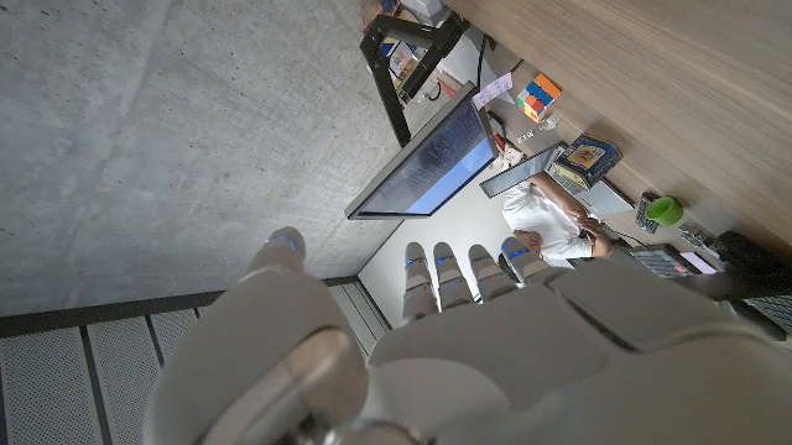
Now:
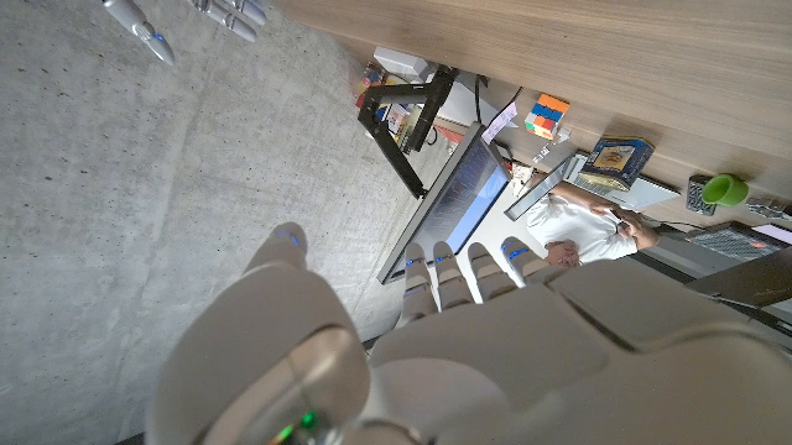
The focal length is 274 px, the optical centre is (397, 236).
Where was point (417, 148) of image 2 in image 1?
[411, 95]
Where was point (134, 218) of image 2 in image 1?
[100, 84]
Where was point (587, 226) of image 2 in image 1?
[555, 224]
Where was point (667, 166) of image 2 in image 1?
[629, 177]
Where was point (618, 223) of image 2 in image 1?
[582, 228]
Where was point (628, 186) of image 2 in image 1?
[589, 185]
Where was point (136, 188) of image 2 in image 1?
[106, 51]
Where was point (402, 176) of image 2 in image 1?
[393, 121]
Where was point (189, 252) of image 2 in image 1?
[159, 140]
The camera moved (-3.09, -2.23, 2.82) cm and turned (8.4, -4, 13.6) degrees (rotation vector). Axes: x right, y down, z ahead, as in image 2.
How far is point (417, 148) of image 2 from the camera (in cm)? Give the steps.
In image 1: (411, 95)
Lens distortion: small, but non-square pixels can throw off triangulation
Estimated depth ≈ 65.5 cm
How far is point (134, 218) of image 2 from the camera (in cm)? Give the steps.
In image 1: (100, 84)
Lens distortion: small, but non-square pixels can throw off triangulation
Estimated depth ≈ 77.6 cm
